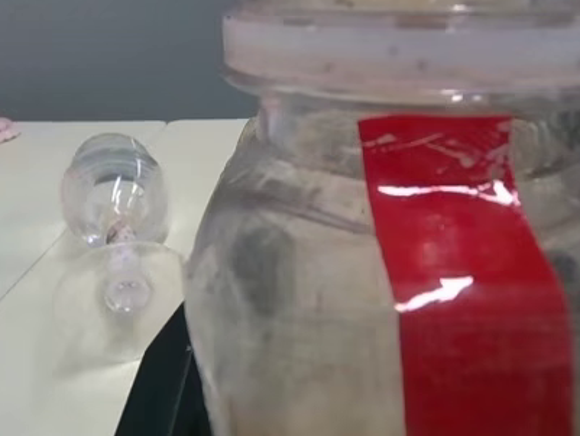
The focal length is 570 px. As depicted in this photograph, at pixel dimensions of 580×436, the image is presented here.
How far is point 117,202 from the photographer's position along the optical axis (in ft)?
1.302

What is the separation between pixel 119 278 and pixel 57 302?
5.2cm

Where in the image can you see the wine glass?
(119, 207)

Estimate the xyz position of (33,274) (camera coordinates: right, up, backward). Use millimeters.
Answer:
(-173, -38, -407)

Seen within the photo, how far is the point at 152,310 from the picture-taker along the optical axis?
346 mm

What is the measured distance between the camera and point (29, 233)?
1.510 ft

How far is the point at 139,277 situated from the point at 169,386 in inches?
11.66

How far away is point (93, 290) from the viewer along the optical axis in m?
0.364

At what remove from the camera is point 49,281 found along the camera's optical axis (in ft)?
1.302

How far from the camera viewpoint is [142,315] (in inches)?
13.55

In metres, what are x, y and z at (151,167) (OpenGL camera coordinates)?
(-0.099, 0.037, -0.423)

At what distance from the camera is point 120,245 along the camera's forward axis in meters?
0.371

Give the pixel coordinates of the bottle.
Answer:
[444, 307]

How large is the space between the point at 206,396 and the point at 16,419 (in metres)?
0.274

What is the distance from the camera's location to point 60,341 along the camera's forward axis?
1.130 feet
